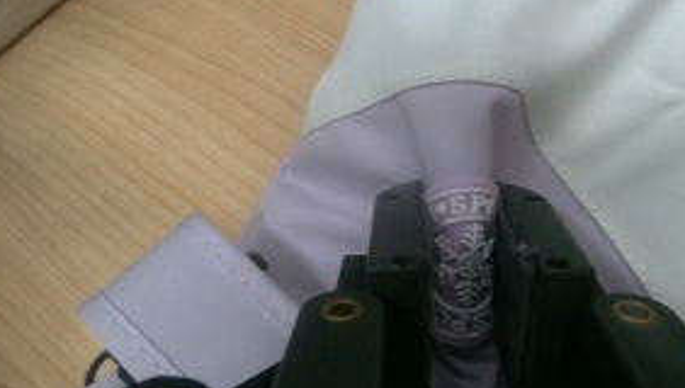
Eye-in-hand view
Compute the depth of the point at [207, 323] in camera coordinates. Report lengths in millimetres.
Close to 85mm.
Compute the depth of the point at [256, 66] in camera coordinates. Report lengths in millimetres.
Close to 206mm.
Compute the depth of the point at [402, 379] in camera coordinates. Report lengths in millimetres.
Close to 76mm.
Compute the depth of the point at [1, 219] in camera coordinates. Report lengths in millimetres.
Close to 200mm.
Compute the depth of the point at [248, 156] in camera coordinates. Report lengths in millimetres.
Close to 187mm.
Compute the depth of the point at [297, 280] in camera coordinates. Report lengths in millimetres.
Close to 134mm.
